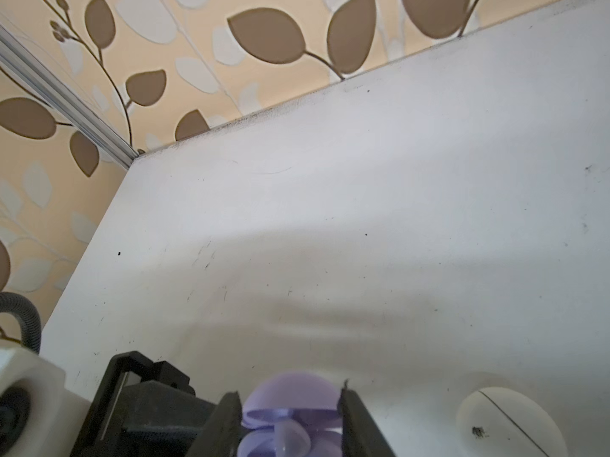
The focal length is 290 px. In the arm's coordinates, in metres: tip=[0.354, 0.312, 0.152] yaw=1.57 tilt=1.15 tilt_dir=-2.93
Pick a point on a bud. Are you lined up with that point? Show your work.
Bud: pixel (292, 438)
Going straight down, the gripper lands at: (375, 440)
Error right in the picture ~ -0.007 m
Error up in the picture ~ -0.006 m
Picture right, in the arm's axes = (cos(yaw), sin(yaw)) = (cos(1.57), sin(1.57)) = (0.001, 1.000)
Picture up, in the arm's axes = (-sin(yaw), cos(yaw)) = (-1.000, 0.001)
Move = error right * picture right + error up * picture up = -0.007 * (0.001, 1.000) + (-0.006) * (-1.000, 0.001) = (0.006, -0.007) m
New position = tip + move = (0.354, 0.312) + (0.006, -0.007) = (0.360, 0.305) m
Distance to move = sqrt(0.006**2 + (-0.007)**2) = 0.009 m
Lined up (within 0.02 m)? 0.009 < 0.02, so yes
